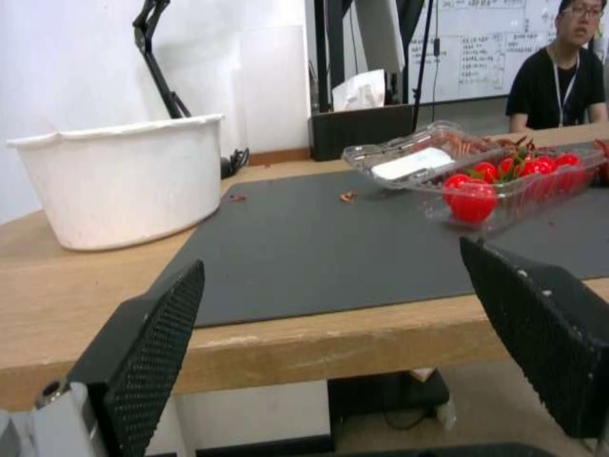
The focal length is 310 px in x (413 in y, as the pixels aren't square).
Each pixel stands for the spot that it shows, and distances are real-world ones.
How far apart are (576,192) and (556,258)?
16.2 centimetres

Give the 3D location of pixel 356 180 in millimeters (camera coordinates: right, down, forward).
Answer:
(81, -59, 473)

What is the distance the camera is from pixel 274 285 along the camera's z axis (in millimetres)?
225

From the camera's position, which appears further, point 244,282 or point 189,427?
point 189,427

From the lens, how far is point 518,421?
1064mm

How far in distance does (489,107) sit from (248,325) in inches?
121.05

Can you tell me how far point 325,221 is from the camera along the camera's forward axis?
33.2cm

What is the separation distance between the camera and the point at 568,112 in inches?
70.71

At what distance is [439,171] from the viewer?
0.334 meters

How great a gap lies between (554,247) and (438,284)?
0.100 m

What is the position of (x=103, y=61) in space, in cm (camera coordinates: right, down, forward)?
(-49.6, -31.8, 76.0)

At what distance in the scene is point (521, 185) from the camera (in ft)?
0.801

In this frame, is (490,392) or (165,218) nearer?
(165,218)

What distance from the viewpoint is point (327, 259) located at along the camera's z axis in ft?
0.831

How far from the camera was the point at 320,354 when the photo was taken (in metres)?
0.175

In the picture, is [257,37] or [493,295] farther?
[257,37]

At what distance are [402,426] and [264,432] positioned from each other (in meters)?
0.486

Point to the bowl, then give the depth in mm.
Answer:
(127,178), 307 mm
